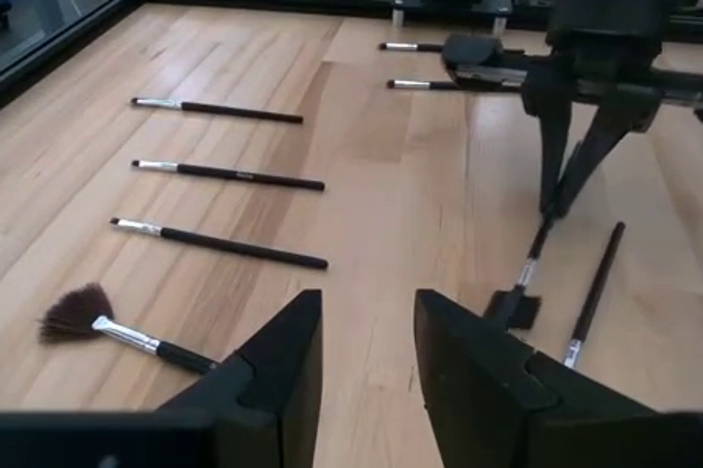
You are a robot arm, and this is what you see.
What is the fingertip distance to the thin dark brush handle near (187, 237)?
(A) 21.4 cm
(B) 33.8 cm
A
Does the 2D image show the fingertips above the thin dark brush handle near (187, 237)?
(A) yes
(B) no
B
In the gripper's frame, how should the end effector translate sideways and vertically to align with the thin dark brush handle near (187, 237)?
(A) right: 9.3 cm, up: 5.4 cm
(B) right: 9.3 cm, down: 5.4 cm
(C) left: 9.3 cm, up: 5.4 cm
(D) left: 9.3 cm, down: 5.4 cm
D
